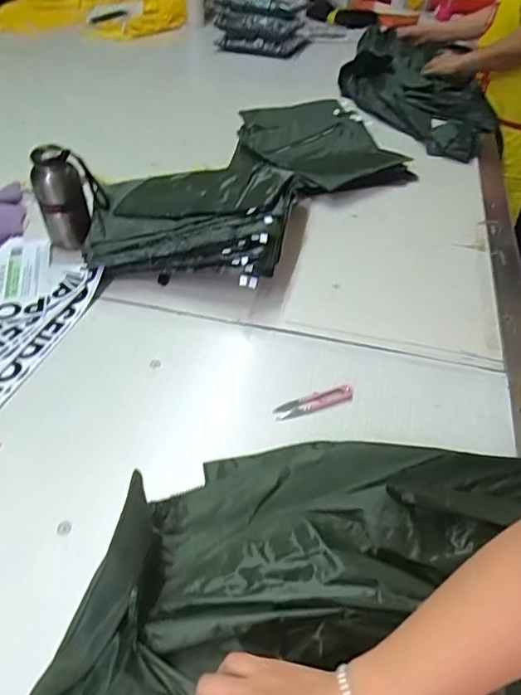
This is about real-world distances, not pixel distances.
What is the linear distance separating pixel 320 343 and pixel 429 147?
28.35 inches

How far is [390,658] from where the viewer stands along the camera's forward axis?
0.336m

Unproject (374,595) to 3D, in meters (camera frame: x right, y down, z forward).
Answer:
(0.095, 0.208, 0.422)

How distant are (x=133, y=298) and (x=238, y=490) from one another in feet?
1.231

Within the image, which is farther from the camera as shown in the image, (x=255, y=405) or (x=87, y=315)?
(x=87, y=315)

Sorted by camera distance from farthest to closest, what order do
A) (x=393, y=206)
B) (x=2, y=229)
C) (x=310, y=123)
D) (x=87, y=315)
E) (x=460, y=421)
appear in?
(x=310, y=123) > (x=393, y=206) > (x=2, y=229) > (x=87, y=315) > (x=460, y=421)

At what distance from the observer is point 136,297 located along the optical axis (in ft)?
2.560

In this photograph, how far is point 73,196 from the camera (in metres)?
0.820

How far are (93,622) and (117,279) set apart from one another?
517 mm

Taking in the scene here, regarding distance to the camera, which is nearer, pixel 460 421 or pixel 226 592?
pixel 226 592

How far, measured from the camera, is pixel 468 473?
0.524 meters

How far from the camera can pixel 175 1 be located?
6.910ft

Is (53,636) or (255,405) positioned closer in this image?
(53,636)

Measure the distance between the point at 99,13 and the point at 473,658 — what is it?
244.0cm

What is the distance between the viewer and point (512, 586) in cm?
31.9

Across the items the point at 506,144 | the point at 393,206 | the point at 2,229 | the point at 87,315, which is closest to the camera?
the point at 87,315

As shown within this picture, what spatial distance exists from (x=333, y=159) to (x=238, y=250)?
1.686 feet

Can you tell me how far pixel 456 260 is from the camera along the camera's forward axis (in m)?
0.894

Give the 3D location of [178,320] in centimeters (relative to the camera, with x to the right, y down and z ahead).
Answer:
(-11.9, -3.9, 73.8)

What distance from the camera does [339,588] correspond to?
17.03 inches

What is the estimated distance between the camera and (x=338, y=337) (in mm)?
721

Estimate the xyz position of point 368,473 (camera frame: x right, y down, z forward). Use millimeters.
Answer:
(113, 132, 527)

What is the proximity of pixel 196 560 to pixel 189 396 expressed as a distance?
0.214 meters
